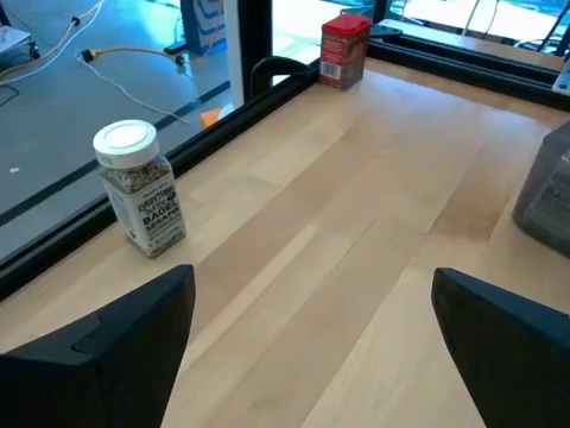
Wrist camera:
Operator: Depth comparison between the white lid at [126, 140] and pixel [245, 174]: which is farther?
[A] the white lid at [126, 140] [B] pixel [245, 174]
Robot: [B] pixel [245, 174]
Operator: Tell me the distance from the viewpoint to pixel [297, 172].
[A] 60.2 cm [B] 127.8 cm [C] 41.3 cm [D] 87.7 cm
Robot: [C] 41.3 cm
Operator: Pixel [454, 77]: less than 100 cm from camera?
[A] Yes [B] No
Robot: [A] Yes
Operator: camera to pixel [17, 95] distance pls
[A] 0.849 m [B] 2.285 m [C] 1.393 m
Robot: [B] 2.285 m
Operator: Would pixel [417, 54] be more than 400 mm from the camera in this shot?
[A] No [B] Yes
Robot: [B] Yes
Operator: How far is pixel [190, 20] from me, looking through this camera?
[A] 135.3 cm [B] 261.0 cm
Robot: [B] 261.0 cm
